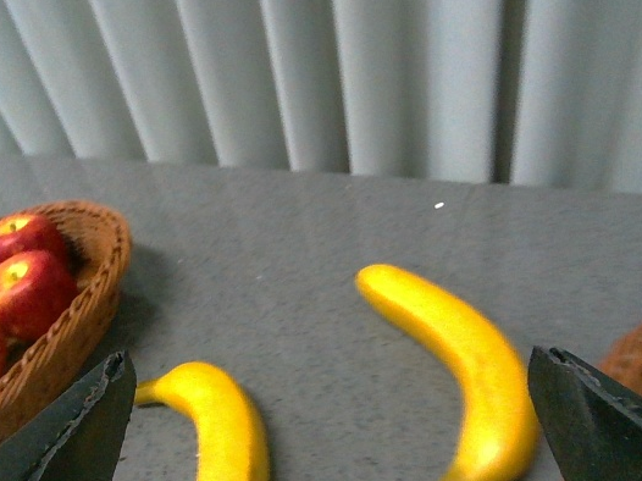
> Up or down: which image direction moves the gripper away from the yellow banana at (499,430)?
up
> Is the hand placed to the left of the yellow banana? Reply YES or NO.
YES
